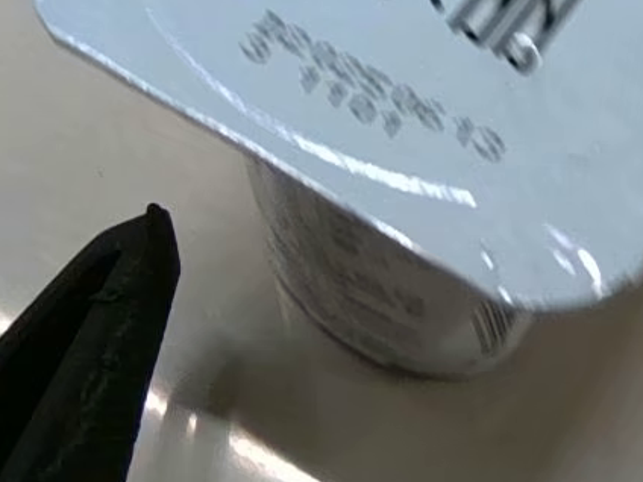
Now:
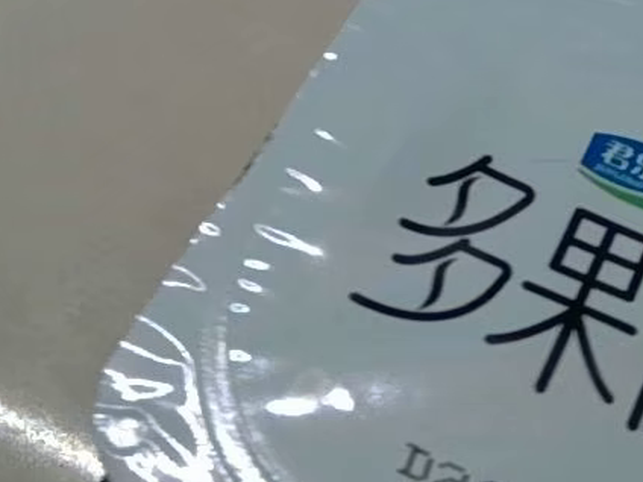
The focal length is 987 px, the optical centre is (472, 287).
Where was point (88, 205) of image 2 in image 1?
out of view
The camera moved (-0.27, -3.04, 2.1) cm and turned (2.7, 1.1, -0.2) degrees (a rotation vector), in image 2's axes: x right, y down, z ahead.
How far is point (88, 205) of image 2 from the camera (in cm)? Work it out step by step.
In image 1: out of view, so can't triangulate
Depth by eye: about 15.3 cm
